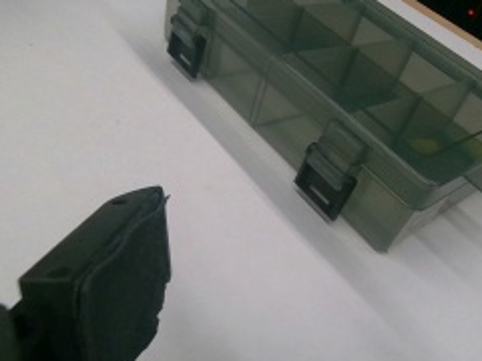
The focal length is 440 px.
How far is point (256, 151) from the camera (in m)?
0.221
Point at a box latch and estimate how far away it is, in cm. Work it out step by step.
Location: (326, 181)
Endpoints: (306, 155), (357, 183)
Apparent span = sqrt((357 - 306)^2 + (183 - 155)^2) = 58 px
Actual span ≈ 2.6 cm
Distance = focal length * actual span / apparent span = 440 * 2.6 / 58 = 19.7 cm
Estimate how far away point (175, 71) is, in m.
0.252
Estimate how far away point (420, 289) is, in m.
0.187
